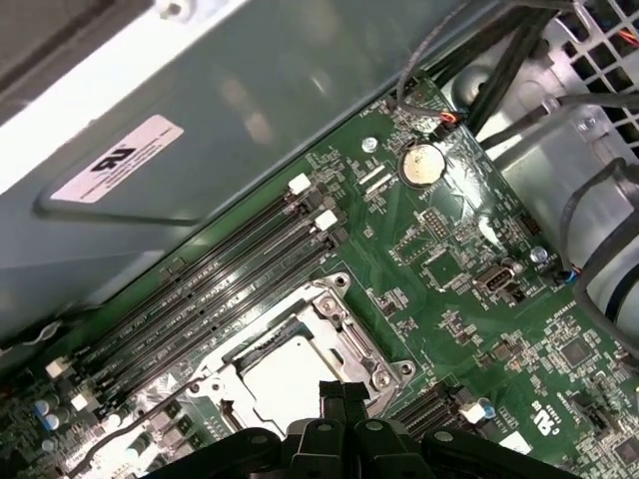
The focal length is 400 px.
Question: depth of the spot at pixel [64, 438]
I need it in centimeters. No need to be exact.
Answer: 21 centimeters

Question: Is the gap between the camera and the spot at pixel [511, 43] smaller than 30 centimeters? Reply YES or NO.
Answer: YES

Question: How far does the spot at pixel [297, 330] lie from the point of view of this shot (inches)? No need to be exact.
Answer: 8 inches

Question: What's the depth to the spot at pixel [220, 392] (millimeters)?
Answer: 199 millimeters

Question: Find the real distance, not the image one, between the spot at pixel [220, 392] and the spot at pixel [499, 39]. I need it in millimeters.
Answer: 235 millimeters

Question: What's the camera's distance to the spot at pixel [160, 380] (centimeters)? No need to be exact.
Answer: 20 centimeters

